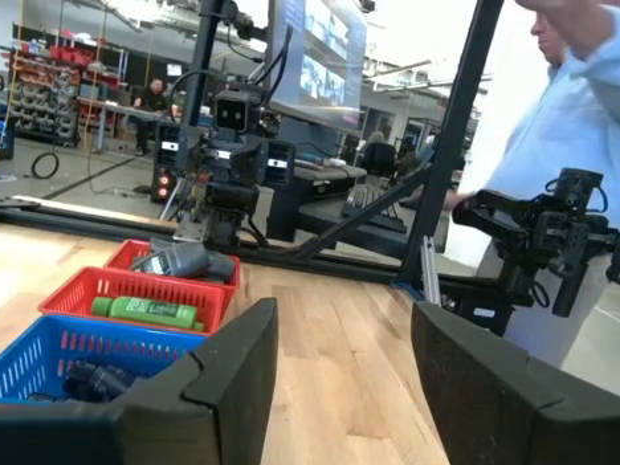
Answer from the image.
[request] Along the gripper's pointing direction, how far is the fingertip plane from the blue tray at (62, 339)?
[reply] 21.8 cm.
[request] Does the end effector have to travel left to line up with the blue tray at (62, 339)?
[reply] Yes.
